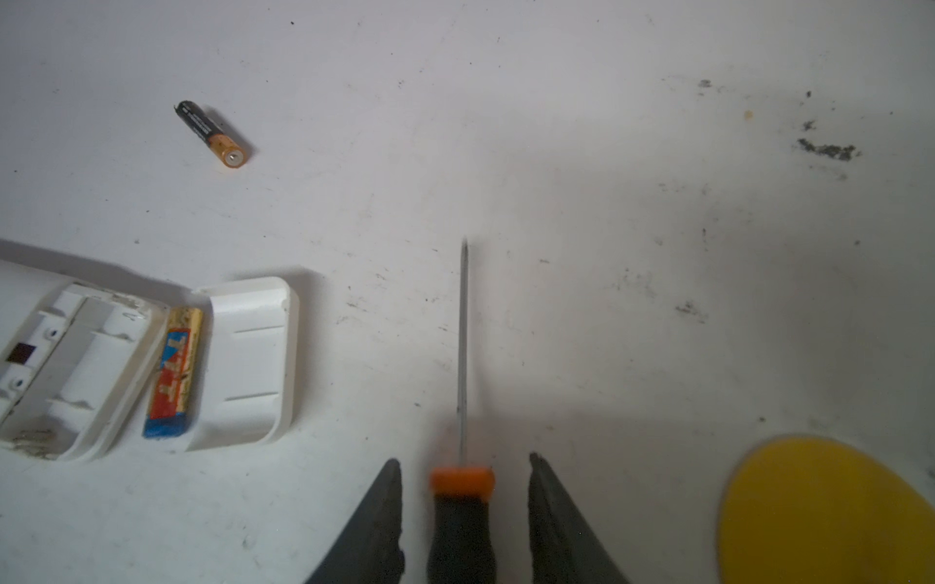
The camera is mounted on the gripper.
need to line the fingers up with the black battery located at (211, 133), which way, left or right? left
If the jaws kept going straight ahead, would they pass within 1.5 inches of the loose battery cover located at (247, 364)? no
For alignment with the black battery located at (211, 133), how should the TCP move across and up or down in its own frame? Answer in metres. left by 0.116 / up by 0.079
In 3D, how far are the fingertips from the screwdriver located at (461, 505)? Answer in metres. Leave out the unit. 0.007
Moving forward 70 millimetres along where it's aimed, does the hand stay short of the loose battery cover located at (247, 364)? no
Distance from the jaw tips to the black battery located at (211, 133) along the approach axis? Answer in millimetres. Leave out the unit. 106
